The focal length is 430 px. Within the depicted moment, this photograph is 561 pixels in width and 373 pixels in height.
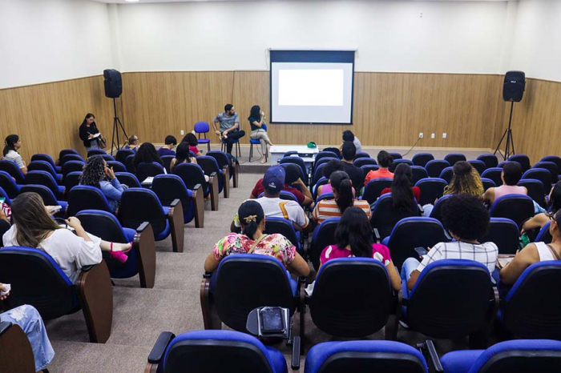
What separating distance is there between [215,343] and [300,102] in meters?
10.4

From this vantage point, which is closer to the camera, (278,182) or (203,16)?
(278,182)

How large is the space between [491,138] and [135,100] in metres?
9.77

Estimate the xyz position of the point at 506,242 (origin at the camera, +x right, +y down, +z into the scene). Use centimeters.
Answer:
(190, 47, 364)

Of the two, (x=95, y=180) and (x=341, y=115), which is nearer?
(x=95, y=180)

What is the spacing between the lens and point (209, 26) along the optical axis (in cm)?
1141

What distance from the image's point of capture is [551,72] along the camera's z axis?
29.9 ft

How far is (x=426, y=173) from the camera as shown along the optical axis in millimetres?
5977

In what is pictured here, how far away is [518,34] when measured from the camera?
34.6ft

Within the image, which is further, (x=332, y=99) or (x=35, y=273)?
(x=332, y=99)

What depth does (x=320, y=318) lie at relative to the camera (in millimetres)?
2820

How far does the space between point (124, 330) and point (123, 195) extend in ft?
5.00

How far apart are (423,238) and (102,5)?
11086 mm

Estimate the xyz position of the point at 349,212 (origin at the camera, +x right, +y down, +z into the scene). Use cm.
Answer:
(45, 17, 284)

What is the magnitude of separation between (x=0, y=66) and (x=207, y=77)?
4.97 metres

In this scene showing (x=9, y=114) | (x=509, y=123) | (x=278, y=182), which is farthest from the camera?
(x=509, y=123)

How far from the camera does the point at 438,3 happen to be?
35.3 ft

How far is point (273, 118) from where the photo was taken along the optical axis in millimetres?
11805

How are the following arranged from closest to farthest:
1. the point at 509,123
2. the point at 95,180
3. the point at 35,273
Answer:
1. the point at 35,273
2. the point at 95,180
3. the point at 509,123

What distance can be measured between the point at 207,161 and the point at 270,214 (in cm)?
339

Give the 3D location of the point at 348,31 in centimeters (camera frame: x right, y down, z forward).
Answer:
(174, -398, 1110)

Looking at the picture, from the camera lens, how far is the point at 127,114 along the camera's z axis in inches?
484

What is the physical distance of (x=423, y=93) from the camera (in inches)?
447
